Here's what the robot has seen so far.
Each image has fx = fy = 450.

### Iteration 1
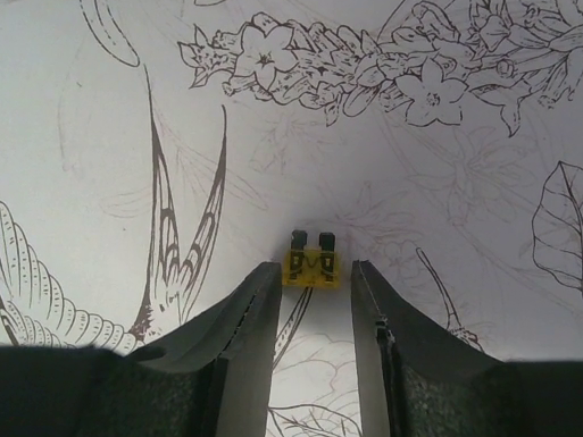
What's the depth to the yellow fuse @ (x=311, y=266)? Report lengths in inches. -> 5.8 inches

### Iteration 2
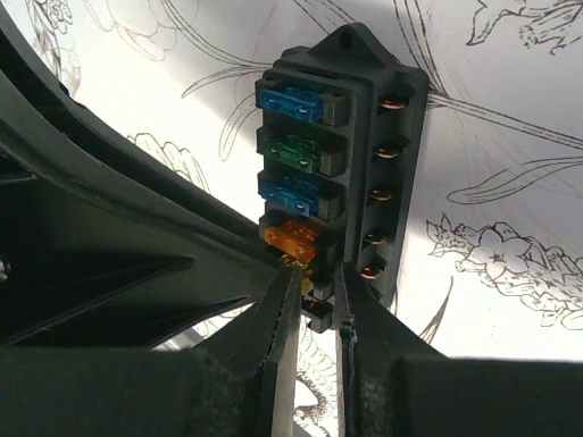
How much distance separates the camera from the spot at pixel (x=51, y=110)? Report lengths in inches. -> 4.6 inches
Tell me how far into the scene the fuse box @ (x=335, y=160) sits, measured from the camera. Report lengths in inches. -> 5.0 inches
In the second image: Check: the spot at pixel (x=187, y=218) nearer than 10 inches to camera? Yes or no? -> Yes
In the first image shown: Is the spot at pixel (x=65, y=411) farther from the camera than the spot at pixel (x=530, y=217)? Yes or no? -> No
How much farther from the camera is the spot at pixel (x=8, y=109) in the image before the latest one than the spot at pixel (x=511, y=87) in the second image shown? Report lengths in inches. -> 1.0 inches
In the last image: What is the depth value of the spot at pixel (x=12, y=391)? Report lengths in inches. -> 1.3 inches
